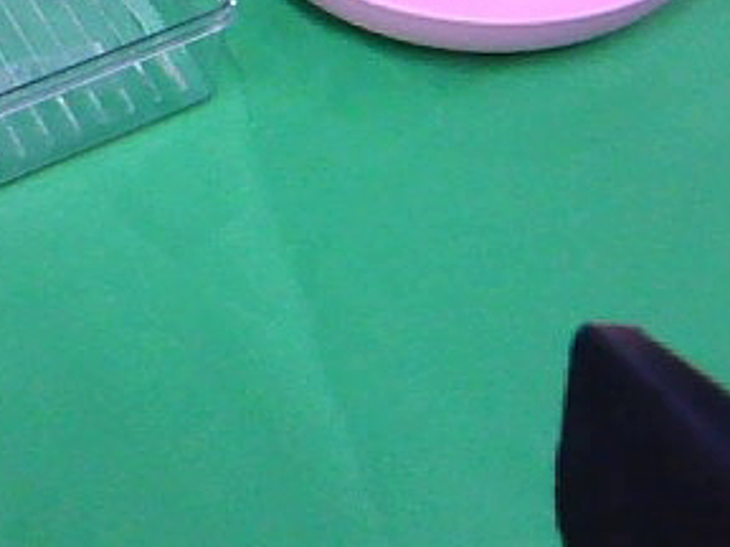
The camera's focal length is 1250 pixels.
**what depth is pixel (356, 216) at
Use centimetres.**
Approx. 43.6 cm.

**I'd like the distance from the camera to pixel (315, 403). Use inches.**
Approx. 15.6 in.

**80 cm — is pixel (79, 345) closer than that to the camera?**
Yep.

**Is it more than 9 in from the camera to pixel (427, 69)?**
Yep.

